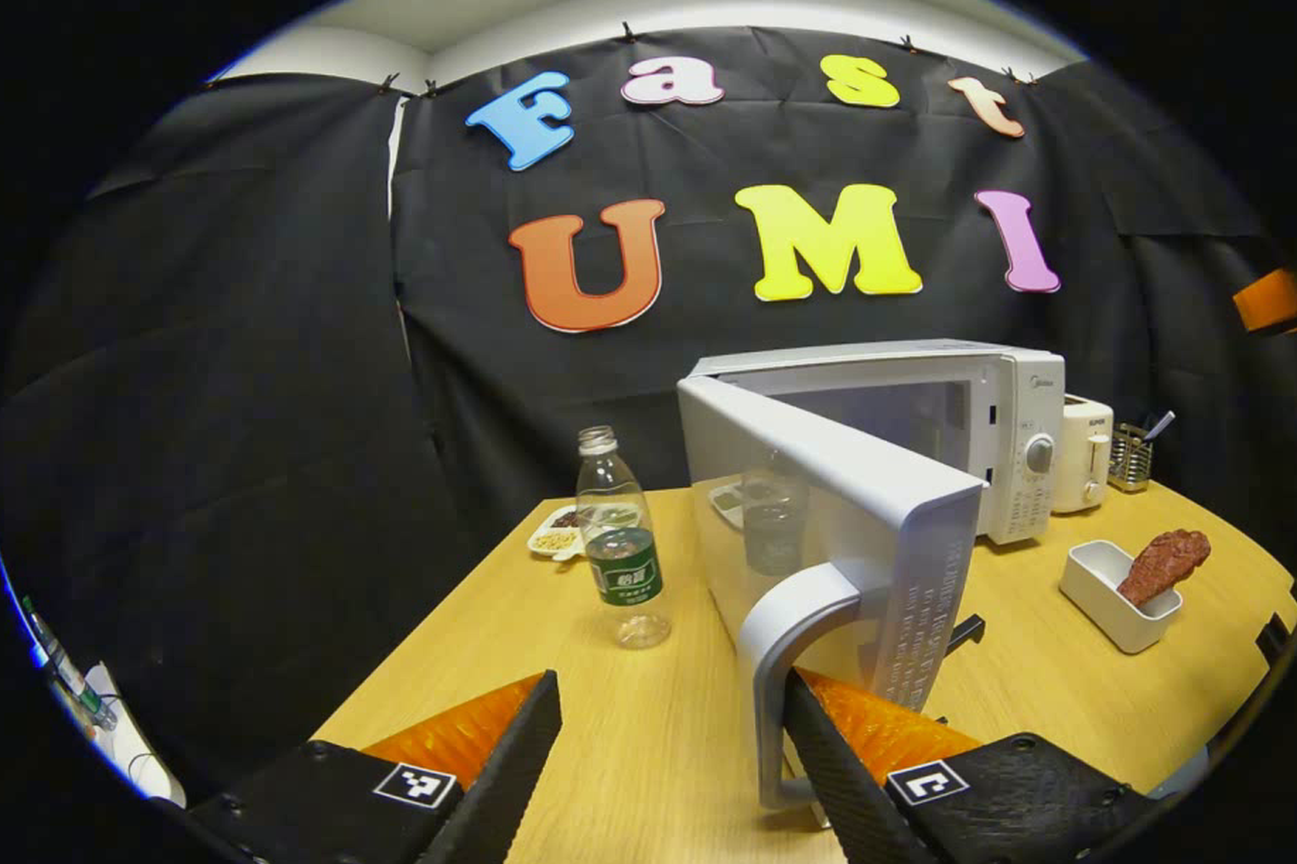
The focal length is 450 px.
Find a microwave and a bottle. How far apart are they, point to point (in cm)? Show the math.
Microwave: at (956, 399), depth ≈ 41.5 cm
Bottle: at (610, 498), depth ≈ 34.9 cm
Gap in the image plane ≈ 37.4 cm
Depth gap = 41.5 - 34.9 = 6.6 cm
Distance = √(gap in the image plane² + depth gap²) = √(37.4² + 6.6²) = 38.0 cm
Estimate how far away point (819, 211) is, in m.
0.718
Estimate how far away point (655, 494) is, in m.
0.769
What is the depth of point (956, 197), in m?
0.658
